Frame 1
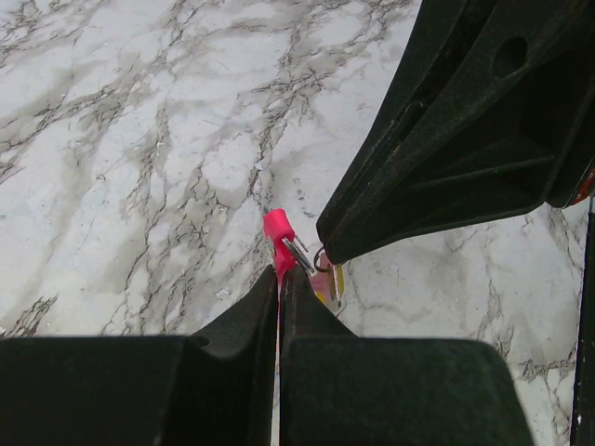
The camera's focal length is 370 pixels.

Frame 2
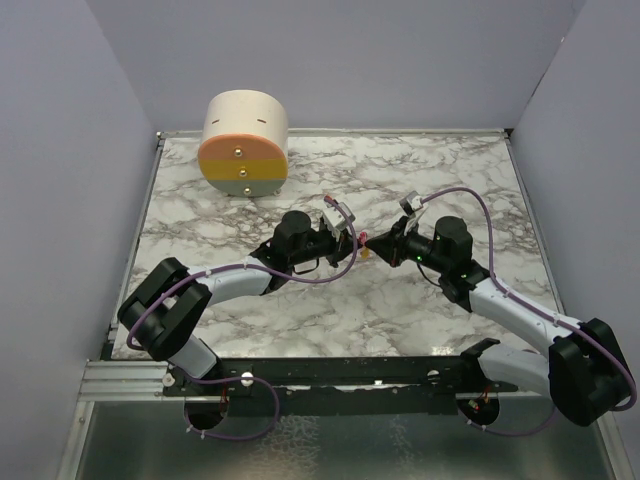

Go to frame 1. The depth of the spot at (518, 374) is 0.279 m.
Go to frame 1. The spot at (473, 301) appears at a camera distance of 0.302 m.
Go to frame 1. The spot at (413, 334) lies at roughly 0.282 m from the camera.
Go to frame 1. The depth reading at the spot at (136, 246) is 0.281 m.
